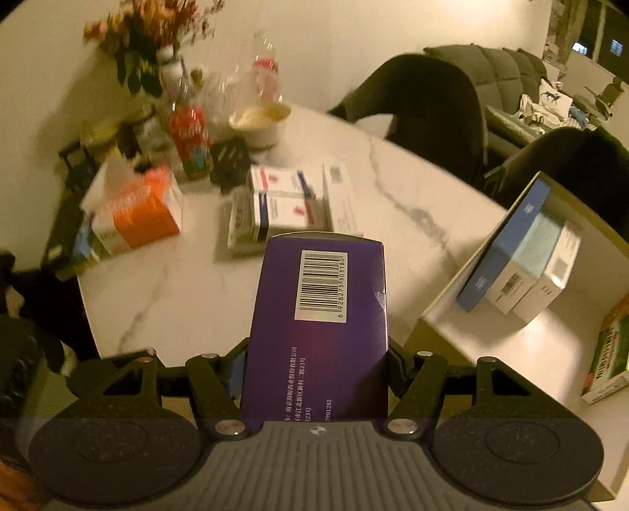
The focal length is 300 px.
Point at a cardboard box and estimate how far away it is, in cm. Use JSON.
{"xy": [317, 344], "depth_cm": 10.8}
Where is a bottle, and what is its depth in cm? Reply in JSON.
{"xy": [186, 121], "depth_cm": 37.7}
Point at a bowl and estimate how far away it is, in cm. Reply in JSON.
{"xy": [260, 132], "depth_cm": 46.0}
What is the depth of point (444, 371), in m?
0.080
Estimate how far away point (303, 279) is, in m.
0.117
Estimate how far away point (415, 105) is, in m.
0.845
